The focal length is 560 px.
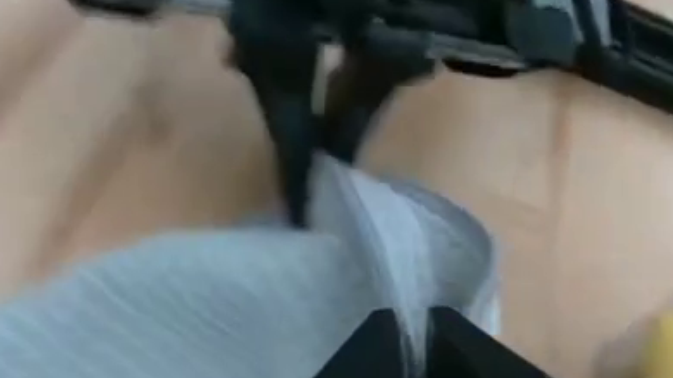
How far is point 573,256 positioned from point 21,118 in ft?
0.788

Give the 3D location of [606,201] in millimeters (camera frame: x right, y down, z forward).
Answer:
(139, 6, 281)

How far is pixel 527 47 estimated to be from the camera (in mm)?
207

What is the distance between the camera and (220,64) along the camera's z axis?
10.43 inches

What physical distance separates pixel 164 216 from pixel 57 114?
62 mm

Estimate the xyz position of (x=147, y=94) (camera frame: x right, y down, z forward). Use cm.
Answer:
(-8.0, -4.0, 24.3)

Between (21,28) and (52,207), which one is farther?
(21,28)

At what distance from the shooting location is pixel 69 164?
0.213m

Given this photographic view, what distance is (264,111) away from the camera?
0.206 meters

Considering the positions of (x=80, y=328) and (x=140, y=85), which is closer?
(x=80, y=328)

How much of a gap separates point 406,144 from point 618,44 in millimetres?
161

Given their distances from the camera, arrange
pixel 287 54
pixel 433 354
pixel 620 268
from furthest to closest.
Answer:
pixel 620 268
pixel 287 54
pixel 433 354

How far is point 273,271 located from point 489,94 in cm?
17.5

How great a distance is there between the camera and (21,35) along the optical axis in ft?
0.798

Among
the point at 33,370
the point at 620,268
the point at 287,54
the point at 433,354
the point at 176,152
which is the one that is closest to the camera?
the point at 433,354

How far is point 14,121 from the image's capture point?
21.8 centimetres

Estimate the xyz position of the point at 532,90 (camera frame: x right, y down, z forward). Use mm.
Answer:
(111, -55, 318)

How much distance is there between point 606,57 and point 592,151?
2.56 inches

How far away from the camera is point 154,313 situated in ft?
0.600

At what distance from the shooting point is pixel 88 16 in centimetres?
26.0

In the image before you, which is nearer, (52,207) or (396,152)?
(52,207)

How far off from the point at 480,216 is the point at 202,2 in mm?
146

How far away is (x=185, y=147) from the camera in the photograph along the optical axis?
9.13 inches
